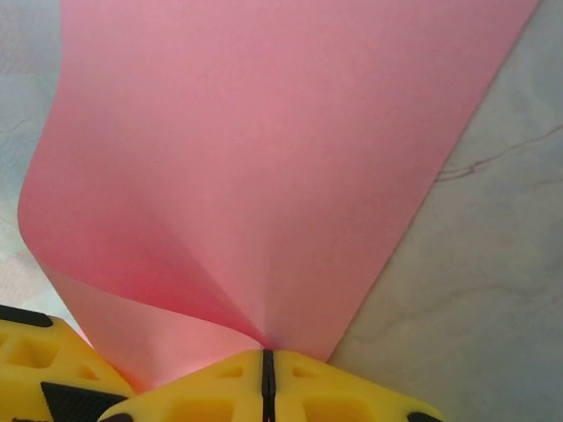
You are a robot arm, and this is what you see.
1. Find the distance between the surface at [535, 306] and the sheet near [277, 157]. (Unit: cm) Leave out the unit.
4.7
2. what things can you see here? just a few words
pink paper, marble surface, yellow gripper
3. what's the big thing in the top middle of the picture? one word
paper
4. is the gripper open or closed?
the gripper's fingertips are closed together, pinching something thin.
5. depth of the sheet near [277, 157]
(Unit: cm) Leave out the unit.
7.5
